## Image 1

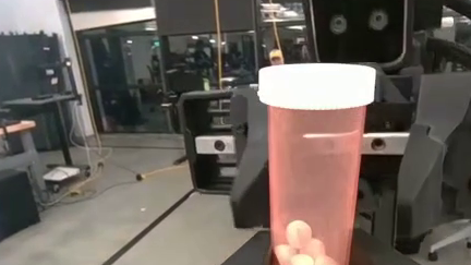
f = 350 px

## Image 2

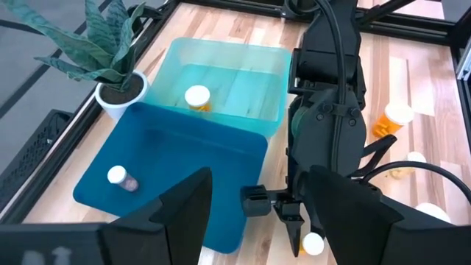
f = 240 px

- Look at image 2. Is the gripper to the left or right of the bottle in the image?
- right
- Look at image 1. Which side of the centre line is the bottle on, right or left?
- right
